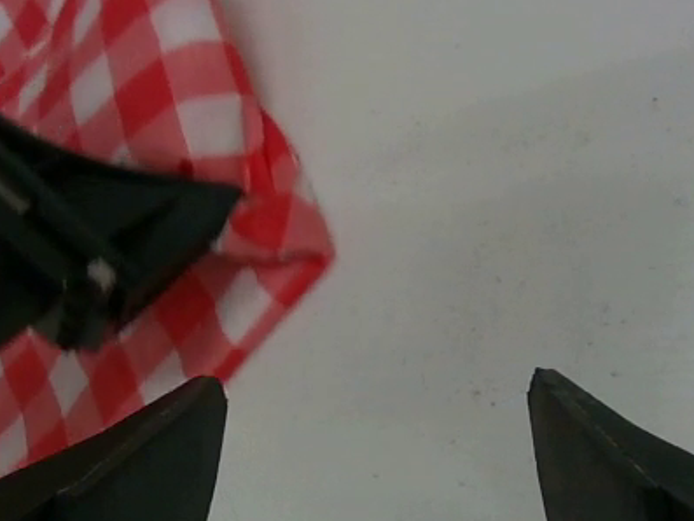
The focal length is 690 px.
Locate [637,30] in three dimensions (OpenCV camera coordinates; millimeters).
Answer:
(106, -84, 248)

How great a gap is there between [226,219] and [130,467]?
8.49 inches

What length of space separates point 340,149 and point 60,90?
0.174m

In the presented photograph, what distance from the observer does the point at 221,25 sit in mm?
340

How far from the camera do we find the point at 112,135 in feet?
1.127

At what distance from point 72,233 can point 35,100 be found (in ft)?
0.657

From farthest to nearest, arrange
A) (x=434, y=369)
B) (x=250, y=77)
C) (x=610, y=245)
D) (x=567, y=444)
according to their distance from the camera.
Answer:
1. (x=250, y=77)
2. (x=434, y=369)
3. (x=610, y=245)
4. (x=567, y=444)

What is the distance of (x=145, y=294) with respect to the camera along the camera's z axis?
0.286 metres

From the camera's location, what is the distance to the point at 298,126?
0.331 metres

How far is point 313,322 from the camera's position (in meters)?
0.290

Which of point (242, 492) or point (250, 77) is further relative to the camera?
point (250, 77)

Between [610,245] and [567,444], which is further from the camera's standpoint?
[610,245]

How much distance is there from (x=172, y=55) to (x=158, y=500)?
0.844 ft

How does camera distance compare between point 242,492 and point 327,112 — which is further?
point 327,112

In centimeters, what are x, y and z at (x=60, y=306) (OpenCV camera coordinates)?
(-10.6, 1.7, 26.3)

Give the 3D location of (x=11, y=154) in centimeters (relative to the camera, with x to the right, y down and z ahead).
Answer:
(-12.2, -3.8, 26.3)

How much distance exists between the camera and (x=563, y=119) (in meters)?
0.253

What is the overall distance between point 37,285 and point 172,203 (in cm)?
6.4

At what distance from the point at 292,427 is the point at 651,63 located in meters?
0.194

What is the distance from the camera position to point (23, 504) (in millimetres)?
81

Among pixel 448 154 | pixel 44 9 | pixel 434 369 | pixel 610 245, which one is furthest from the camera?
pixel 44 9

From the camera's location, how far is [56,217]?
263 mm

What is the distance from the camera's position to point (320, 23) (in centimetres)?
34.2
